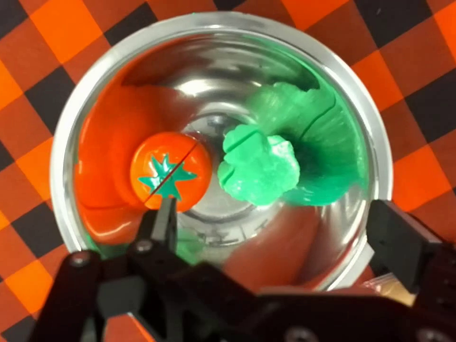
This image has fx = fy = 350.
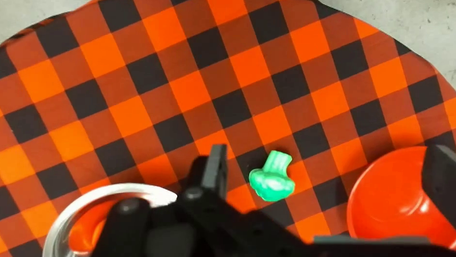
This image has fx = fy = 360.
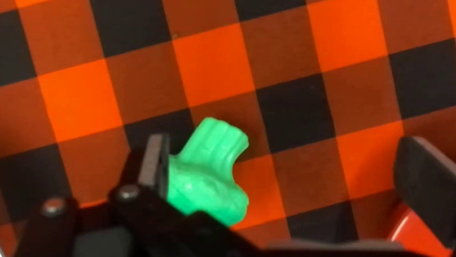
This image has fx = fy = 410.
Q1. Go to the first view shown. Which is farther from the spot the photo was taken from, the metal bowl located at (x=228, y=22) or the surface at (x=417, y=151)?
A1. the surface at (x=417, y=151)

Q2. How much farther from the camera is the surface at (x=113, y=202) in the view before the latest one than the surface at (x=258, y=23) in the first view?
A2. 11.3 inches

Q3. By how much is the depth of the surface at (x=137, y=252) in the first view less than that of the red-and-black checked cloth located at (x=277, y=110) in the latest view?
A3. 5.4 inches

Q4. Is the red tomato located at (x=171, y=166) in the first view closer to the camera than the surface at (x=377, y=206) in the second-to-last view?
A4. yep

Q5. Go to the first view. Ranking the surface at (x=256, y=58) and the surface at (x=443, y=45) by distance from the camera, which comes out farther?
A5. the surface at (x=443, y=45)

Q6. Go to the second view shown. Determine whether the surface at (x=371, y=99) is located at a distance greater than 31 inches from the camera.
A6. nope

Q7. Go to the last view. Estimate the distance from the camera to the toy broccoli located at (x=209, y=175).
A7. ~8.0 inches

